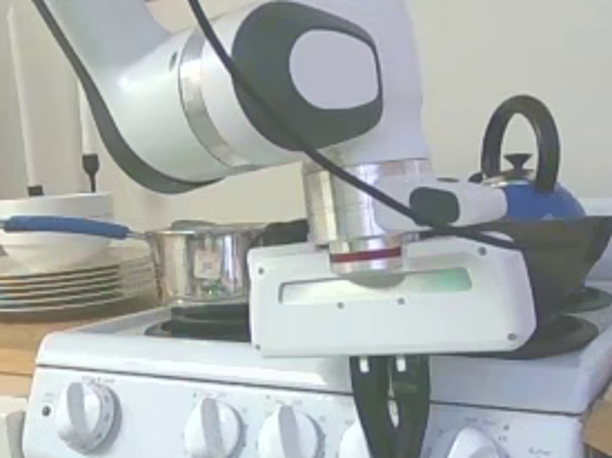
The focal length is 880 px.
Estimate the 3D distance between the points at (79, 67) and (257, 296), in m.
0.195
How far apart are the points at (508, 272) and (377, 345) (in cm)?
10.4
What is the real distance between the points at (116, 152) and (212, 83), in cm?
10.8
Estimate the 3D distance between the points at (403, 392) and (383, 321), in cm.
5.0
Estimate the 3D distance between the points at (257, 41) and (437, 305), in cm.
20.1
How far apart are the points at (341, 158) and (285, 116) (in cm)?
8.1
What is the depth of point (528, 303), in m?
0.548
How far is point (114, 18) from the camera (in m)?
0.539
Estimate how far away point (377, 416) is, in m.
0.595
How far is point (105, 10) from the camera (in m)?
0.533
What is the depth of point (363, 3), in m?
0.540
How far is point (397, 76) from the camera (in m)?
0.550
